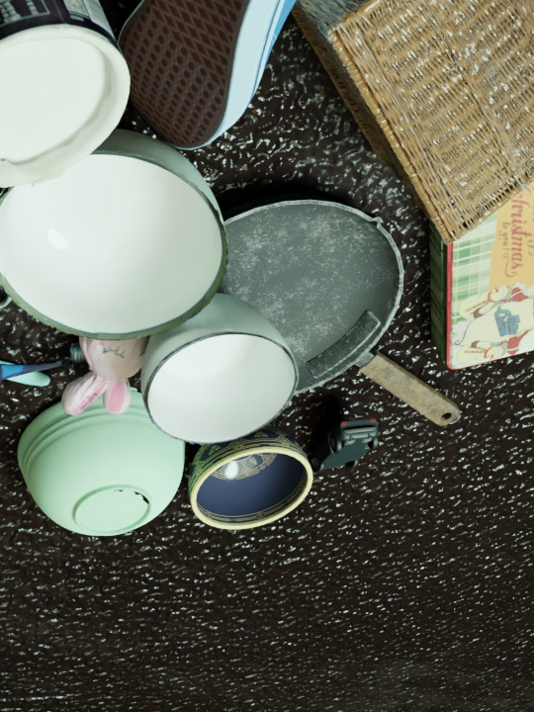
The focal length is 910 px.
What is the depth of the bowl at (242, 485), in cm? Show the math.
Opposite edges: (187, 479), (313, 479)
Real size ~ 11.5 cm
Size in pixels = 313 - 187 = 126 px
Distance from the camera = focal length * real size / size in pixels = 910 * 11.5 / 126 = 83.1 cm
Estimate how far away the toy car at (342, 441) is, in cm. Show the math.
Opposite edges: (314, 452), (377, 441)
Real size ~ 6.0 cm
Size in pixels = sqrt((377 - 314)**2 + (452 - 441)**2) = 64 px
Distance from the camera = focal length * real size / size in pixels = 910 * 6.0 / 64 = 85.3 cm
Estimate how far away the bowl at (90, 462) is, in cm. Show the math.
Opposite edges: (17, 462), (184, 462)
Real size ~ 14.5 cm
Size in pixels = 184 - 17 = 167 px
Distance from the camera = focal length * real size / size in pixels = 910 * 14.5 / 167 = 79.0 cm
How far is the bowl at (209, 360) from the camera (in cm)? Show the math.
Opposite edges: (151, 418), (279, 332)
Real size ~ 11.6 cm
Size in pixels = sqrt((279 - 151)**2 + (418 - 332)**2) = 154 px
Distance from the camera = focal length * real size / size in pixels = 910 * 11.6 / 154 = 68.5 cm
